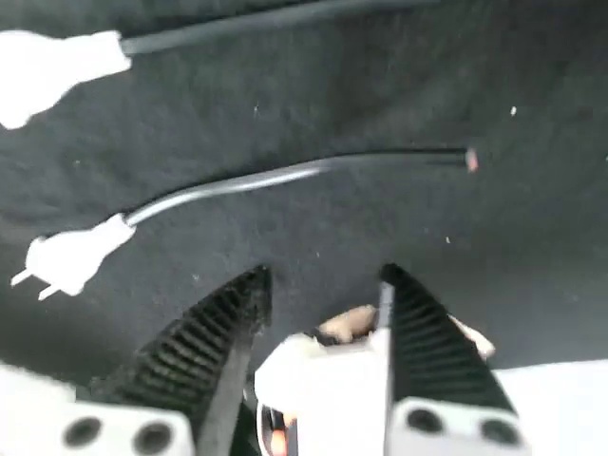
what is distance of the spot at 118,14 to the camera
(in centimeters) 10.9 centimeters
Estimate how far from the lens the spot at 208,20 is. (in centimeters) 11.2 centimeters
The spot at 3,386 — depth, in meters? 0.247 meters
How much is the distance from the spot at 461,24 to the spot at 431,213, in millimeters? 75 millimeters
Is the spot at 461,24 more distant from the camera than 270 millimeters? nope
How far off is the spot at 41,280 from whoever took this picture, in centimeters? 19.0 centimeters
